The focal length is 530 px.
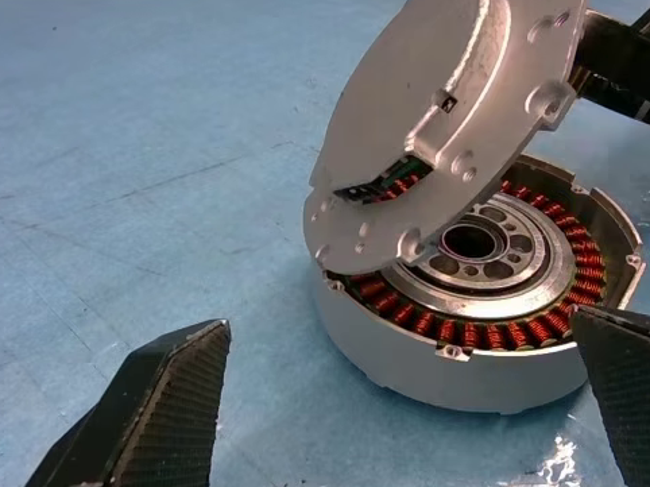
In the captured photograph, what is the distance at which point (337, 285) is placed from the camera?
134 mm

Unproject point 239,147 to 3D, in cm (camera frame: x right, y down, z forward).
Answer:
(-3.6, -4.0, 22.7)

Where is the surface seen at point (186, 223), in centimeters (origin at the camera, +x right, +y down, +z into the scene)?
(-4.9, -0.7, 19.2)

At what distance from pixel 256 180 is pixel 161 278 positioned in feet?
0.191

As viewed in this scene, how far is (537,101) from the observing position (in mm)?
94

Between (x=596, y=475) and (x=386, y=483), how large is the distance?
0.052 m

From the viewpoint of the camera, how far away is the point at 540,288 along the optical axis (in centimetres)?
13.8

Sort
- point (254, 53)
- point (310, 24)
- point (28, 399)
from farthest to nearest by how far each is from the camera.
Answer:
point (310, 24) > point (254, 53) > point (28, 399)

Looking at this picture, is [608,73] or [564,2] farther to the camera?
[608,73]

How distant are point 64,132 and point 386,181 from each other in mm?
179

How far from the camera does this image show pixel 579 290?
13.8 centimetres

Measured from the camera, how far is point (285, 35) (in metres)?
0.325

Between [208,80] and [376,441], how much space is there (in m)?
0.208

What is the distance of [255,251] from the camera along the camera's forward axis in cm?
18.2

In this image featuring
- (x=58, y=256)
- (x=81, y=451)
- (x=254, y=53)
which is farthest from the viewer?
(x=254, y=53)

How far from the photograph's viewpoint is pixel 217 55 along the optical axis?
0.299 m

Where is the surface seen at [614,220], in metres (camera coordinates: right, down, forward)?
(0.084, -0.007, 0.150)

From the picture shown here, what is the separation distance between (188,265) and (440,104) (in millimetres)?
105

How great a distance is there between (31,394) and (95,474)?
95 mm

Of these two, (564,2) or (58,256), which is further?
(58,256)

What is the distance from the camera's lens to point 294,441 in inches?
5.15

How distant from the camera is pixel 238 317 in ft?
0.525

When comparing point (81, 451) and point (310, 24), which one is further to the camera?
point (310, 24)
